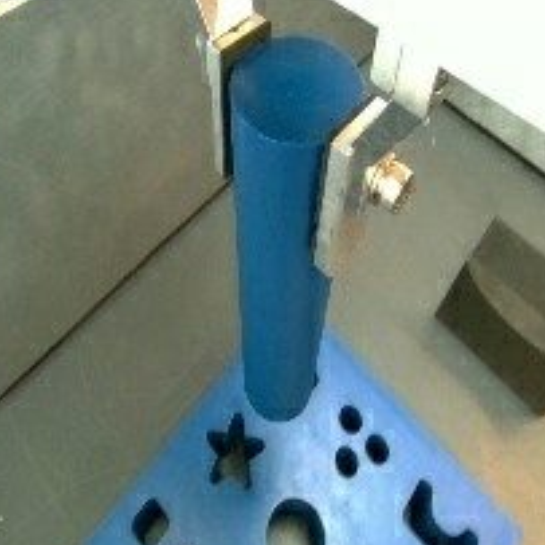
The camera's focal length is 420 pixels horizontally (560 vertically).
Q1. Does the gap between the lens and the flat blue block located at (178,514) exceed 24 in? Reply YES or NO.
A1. NO

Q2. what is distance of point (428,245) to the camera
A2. 19.0 in

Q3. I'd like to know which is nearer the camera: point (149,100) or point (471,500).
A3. Point (471,500)

